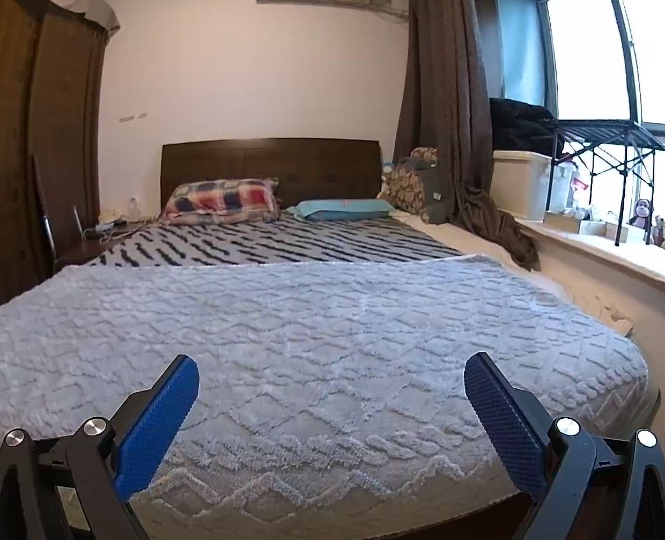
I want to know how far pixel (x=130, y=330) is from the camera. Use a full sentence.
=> The image puts pixel (x=130, y=330) at a depth of 21.0 inches.
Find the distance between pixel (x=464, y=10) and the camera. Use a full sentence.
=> Pixel (x=464, y=10) lies at roughly 47.8 inches from the camera.
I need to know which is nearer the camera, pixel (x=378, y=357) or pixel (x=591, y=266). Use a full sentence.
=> Comparing pixel (x=378, y=357) and pixel (x=591, y=266), the smaller distance from the camera belongs to pixel (x=378, y=357).
